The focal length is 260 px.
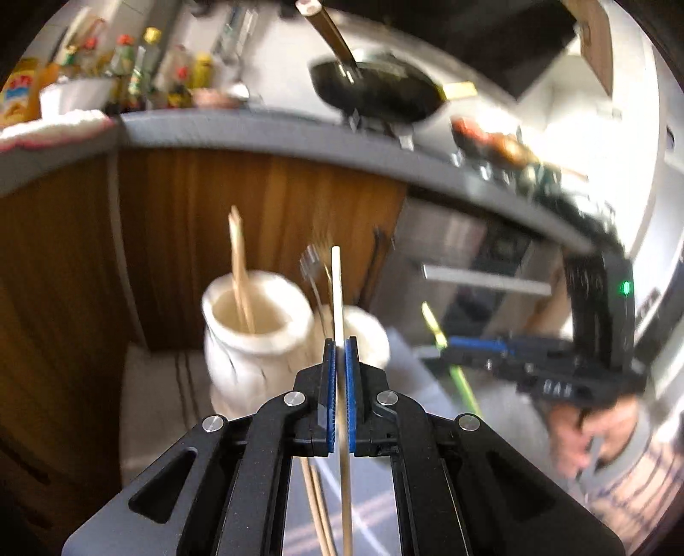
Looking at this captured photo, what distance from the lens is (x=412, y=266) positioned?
19.29 inches

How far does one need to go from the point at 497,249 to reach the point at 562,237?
242 millimetres

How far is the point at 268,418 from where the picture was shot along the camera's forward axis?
0.222ft

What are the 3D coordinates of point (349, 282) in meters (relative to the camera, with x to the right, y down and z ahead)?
(0.012, -0.001, 0.478)

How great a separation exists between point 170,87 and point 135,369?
0.75m

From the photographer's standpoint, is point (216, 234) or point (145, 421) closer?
point (145, 421)

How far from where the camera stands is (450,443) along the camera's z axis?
0.200 feet

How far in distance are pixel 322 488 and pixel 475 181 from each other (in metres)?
0.49

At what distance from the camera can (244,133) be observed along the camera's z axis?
27.7 centimetres

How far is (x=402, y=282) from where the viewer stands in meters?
0.51

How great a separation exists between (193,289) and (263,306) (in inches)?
10.65

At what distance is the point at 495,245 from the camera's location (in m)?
0.51

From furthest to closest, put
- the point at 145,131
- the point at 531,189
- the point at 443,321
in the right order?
the point at 531,189
the point at 443,321
the point at 145,131

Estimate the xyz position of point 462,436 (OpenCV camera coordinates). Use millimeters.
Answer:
(34, 43, 59)

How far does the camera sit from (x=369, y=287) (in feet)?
1.63

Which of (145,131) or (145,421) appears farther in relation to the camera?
(145,131)

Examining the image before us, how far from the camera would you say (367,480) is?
0.23 metres

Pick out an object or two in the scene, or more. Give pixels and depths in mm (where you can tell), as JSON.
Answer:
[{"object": "black pan", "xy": [376, 90], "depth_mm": 434}, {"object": "cream ceramic utensil holder", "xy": [257, 338], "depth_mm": 171}, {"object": "pale chopstick", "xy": [338, 291]}, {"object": "grey checked cloth", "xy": [167, 385], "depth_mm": 252}]
